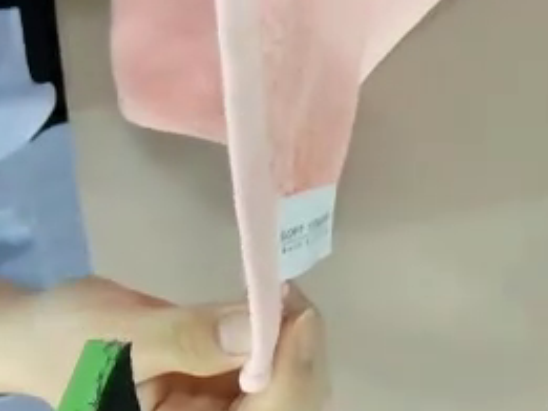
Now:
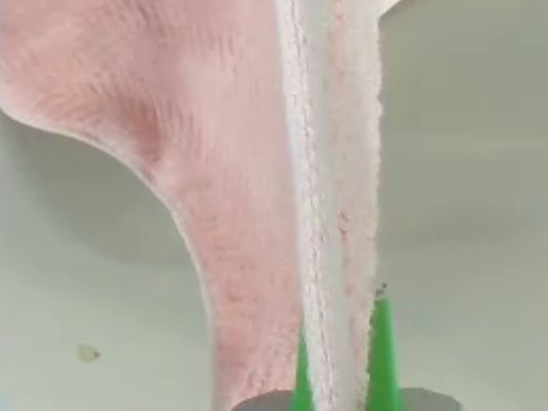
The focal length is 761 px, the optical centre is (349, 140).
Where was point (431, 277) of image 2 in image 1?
[477, 247]
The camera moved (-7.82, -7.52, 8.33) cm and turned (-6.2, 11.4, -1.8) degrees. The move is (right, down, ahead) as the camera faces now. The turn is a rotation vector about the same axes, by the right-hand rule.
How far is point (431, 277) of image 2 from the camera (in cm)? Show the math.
Match in image 1: (477, 247)
Lens distortion: small
With the camera's turn undone = (477, 247) rotated by (6.2, -11.4, 1.8) degrees = (322, 164)
Shift in y = 164 - 277 = -113 px
Pixels from centre = 164 - 140 = 24 px
Depth = (focal length * move down - pixels from centre * move ahead) / shift = (761 * (-7.52) - 24 * 8.33) / (-113) = (-5722.72 - 199.92) / (-113) = -5922.64 / (-113) = 52.4 cm
